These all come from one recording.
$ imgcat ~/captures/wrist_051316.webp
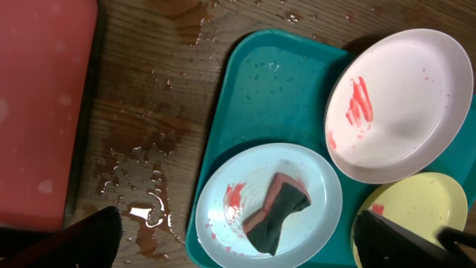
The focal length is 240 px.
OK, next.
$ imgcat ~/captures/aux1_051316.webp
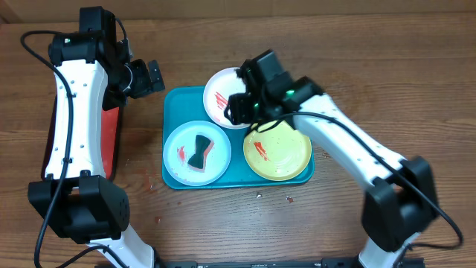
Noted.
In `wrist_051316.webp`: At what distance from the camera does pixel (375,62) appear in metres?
0.267
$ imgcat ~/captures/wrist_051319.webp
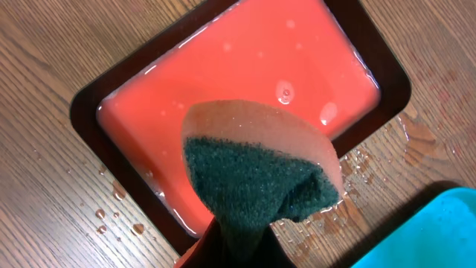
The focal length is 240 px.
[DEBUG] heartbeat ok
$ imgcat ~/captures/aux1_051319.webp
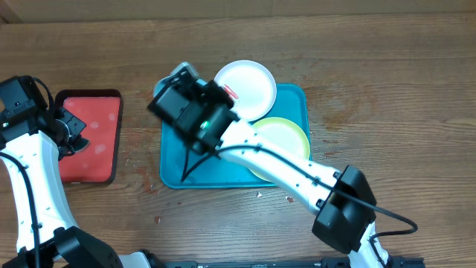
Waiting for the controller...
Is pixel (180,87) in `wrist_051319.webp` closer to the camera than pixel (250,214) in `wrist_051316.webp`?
yep
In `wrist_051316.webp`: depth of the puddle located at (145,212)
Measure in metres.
0.291
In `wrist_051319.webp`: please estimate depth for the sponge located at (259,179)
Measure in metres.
0.071
